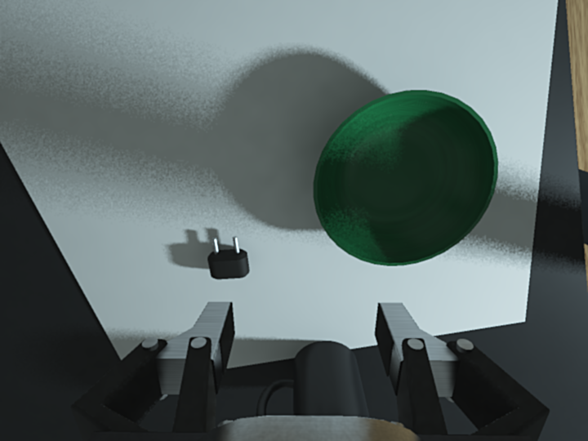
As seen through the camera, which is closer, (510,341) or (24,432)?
(510,341)

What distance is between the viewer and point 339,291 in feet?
1.126

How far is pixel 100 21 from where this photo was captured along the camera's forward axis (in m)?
0.244

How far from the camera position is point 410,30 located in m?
0.249

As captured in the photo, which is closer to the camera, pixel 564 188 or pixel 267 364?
pixel 564 188

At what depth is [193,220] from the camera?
30.9 centimetres

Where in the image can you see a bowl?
[405, 177]

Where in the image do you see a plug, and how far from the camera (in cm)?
(228,261), 30.5 cm

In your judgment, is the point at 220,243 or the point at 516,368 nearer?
the point at 220,243

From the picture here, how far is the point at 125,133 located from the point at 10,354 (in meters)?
0.300

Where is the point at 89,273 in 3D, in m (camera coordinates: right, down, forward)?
(-0.201, 0.052, 0.331)

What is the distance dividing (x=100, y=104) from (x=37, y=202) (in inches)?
4.39

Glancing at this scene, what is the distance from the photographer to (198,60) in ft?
0.837

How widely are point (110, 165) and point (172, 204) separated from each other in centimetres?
6.0

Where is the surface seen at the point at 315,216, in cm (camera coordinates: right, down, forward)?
(2.0, -0.4, 30.9)

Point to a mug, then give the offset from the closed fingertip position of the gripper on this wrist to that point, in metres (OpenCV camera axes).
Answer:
[322,383], offset (0.023, 0.117, 0.190)

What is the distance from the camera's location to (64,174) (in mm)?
290

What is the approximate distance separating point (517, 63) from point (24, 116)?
389mm

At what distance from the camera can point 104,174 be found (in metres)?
0.290

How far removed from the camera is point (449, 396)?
0.107 metres
